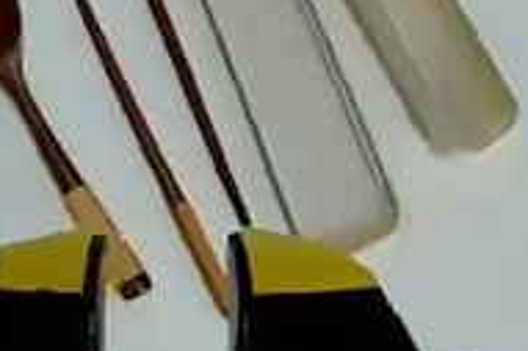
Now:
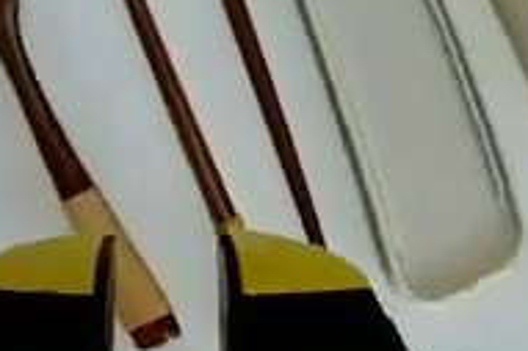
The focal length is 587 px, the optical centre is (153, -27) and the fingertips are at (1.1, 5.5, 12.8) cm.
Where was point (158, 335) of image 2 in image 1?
[135, 289]
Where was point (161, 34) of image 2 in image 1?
[126, 77]
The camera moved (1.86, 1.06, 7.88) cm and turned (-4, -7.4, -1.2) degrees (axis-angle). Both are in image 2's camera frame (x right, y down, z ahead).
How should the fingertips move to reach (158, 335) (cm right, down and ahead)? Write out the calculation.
Same point in image 1: (135, 289)
Lens distortion: large, but it mostly cancels out here
Corrected for the turn = (135, 289) rotated by (4, 7.4, 1.2) degrees = (204, 239)
Disparity in y = 239 - 335 = -96 px
Pixels from centre = 239 - (-27) = 266 px
Depth = (focal length * move down - pixels from centre * move ahead) / disparity = (587 * 1.06 - 266 * 7.88) / (-96) = (622.22 - 2096.08) / (-96) = -1473.86 / (-96) = 15.4 cm
Right of the camera ≈ 0.1 cm
Down from the camera ≈ 11.0 cm
From the fingertips = (right, down, depth) - fingertips = (0.1, 11.0, 15.4) - (1.1, 5.5, 12.8) = (-1.0, 5.5, 2.6) cm
Is that point where the fingertips would close? no
